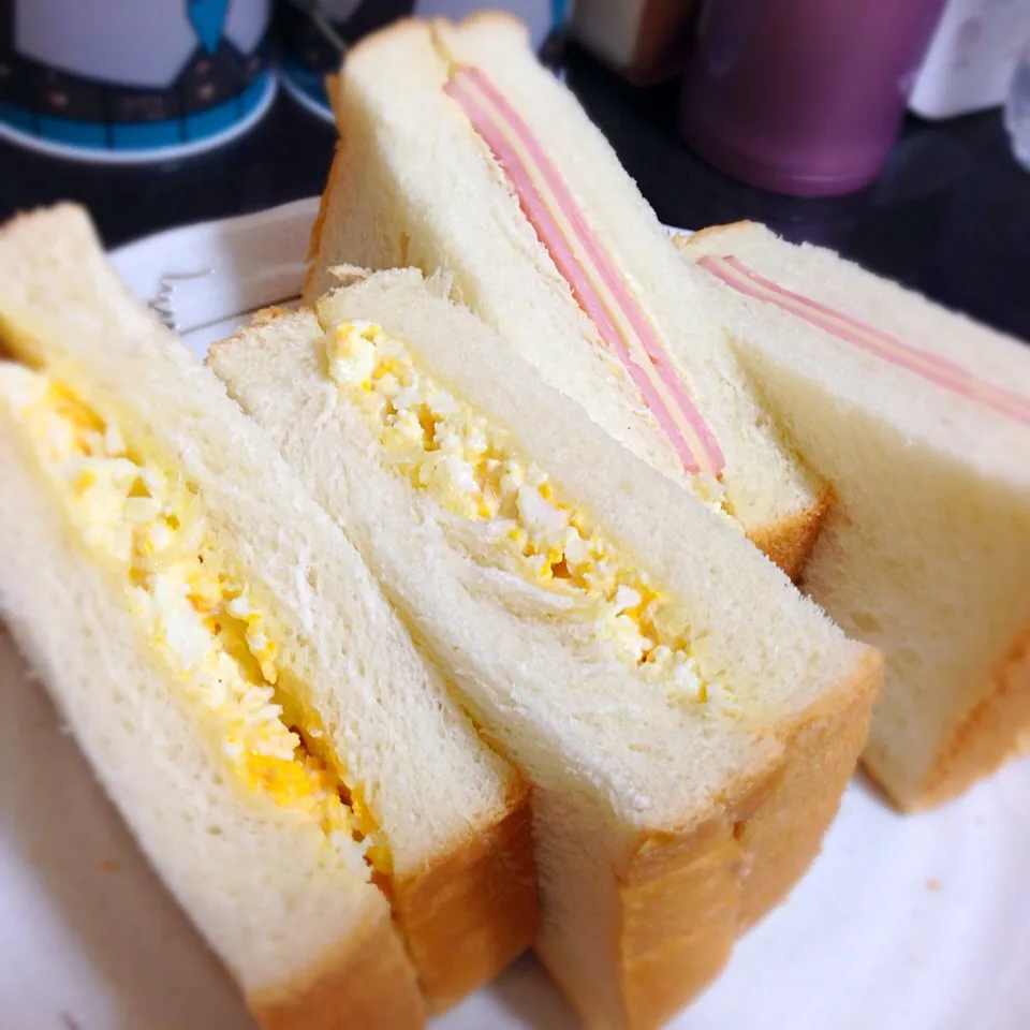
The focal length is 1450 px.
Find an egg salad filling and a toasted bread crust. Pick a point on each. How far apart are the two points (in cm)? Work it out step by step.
Egg salad filling: pixel (512, 503), depth: about 21.0 cm
Toasted bread crust: pixel (807, 792), depth: about 20.4 cm
Gap across the image: about 5.8 cm
Depth gap = 21.0 - 20.4 = 0.6 cm
Total distance = sqrt(gap across the image^2 + depth gap^2) = sqrt(5.8^2 + 0.6^2) = 5.8 cm
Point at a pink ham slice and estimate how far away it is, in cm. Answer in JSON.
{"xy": [586, 267], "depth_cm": 24.8}
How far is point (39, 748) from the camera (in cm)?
22.4
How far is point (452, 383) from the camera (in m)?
0.22
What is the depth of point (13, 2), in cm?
26.1
